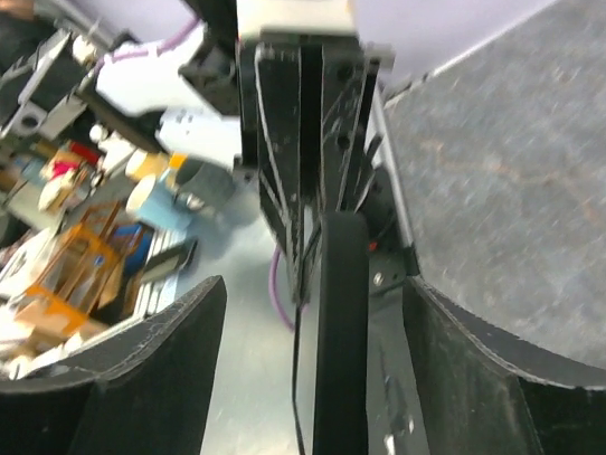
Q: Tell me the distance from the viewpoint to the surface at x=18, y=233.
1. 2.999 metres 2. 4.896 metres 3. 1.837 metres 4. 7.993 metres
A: 1
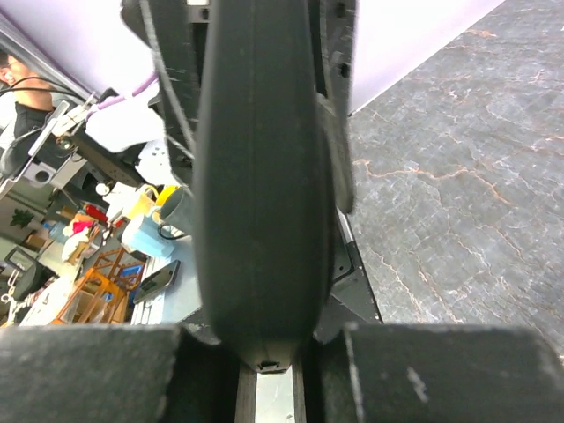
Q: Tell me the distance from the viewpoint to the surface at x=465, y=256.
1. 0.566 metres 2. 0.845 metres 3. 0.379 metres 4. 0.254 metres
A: 3
